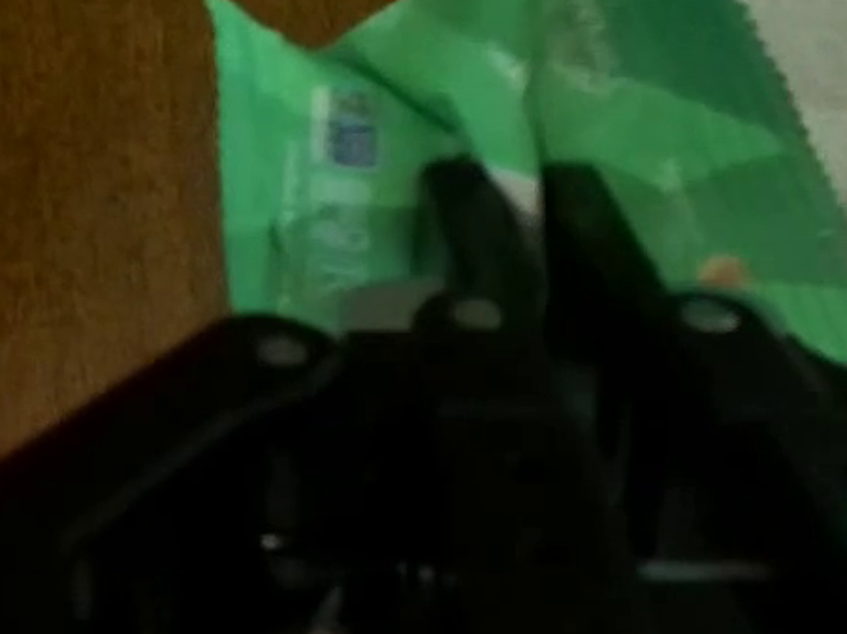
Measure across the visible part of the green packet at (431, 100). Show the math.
Actual size ≈ 7.4 cm
Endpoints: (219, 87), (801, 124)
Size in pixels = √((801 − 219)² + (124 − 87)²) = 583 px
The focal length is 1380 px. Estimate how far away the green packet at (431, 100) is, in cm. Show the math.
Distance from the camera = focal length × actual size / size in pixels = 1380 × 7.4 / 583 = 17.5 cm
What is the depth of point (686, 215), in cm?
17.5
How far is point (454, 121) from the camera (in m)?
0.165
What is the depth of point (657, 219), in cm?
17.4
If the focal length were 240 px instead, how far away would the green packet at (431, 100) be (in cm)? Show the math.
Distance from the camera = focal length × actual size / size in pixels = 240 × 7.4 / 583 = 3.0 cm
